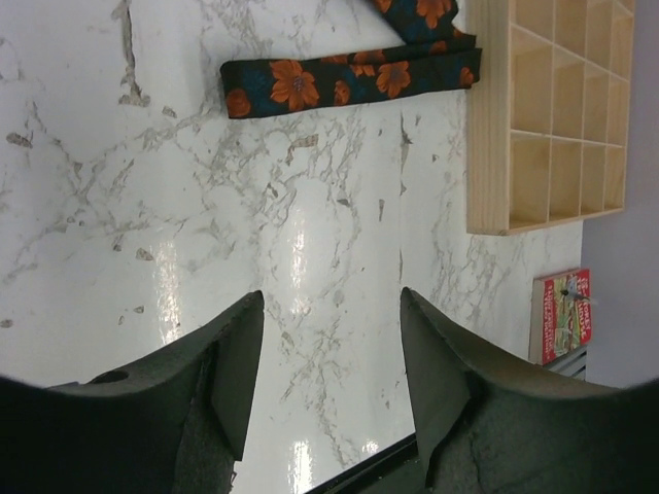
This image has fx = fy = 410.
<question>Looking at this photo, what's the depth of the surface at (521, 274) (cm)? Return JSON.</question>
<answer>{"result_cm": 58.1}</answer>
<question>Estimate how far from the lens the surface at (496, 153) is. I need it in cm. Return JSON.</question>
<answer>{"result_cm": 43.7}</answer>
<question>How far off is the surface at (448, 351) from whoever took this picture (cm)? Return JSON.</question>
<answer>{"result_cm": 8.7}</answer>
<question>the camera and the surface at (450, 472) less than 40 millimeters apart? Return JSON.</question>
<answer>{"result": false}</answer>
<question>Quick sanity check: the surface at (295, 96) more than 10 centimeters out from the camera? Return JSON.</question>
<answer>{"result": true}</answer>
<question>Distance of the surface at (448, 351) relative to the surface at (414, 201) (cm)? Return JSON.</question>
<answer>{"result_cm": 33.5}</answer>
